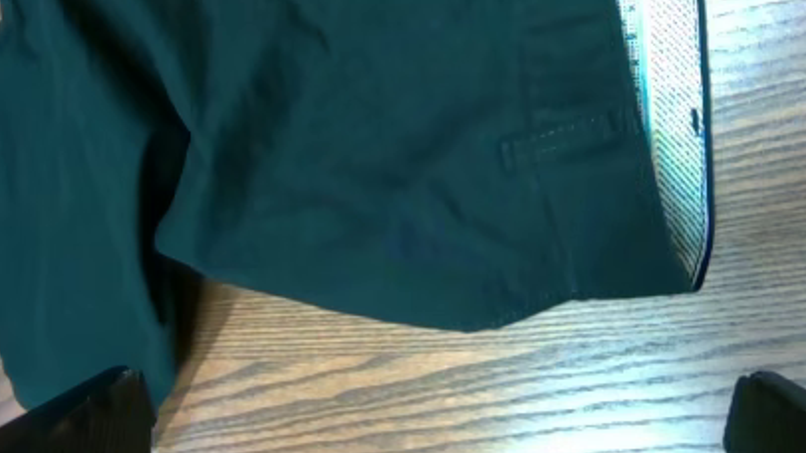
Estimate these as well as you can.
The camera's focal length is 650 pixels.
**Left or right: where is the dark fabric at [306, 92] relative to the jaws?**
left

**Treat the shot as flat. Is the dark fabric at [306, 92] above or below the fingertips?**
above

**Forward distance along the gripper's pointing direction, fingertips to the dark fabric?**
roughly 19 centimetres

